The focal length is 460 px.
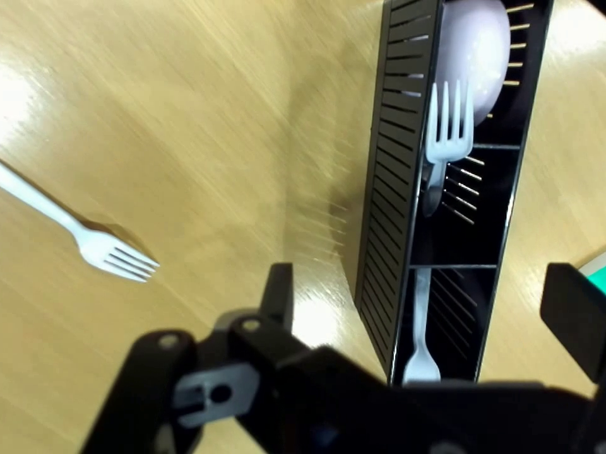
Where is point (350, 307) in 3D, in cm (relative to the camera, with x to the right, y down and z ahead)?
(4.0, 6.8, 38.9)

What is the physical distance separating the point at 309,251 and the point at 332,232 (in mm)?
24

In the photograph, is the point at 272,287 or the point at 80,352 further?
the point at 80,352

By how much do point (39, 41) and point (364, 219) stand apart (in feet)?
0.79

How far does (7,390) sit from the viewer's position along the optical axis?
14.49 inches

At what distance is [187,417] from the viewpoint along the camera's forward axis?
109 mm

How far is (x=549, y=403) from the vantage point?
88mm

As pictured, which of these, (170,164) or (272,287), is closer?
(272,287)

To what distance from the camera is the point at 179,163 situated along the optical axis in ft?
1.08

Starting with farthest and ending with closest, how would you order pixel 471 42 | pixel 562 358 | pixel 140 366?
pixel 562 358 → pixel 471 42 → pixel 140 366

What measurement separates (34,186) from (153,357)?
26.8cm

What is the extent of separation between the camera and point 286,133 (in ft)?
1.09

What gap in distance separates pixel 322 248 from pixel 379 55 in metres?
0.15

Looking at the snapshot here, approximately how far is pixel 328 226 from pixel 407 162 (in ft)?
0.37

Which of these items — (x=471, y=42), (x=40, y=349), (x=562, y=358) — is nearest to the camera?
(x=471, y=42)

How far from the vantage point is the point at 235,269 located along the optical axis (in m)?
0.36

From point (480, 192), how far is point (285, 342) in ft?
0.71

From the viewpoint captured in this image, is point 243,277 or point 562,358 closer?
point 243,277

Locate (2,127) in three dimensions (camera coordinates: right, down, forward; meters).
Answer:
(-0.191, -0.064, 0.307)

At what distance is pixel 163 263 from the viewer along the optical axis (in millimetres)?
352

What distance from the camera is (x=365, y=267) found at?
0.35 metres

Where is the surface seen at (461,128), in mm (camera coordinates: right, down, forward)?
(92, -57, 264)

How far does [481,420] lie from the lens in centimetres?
8.4
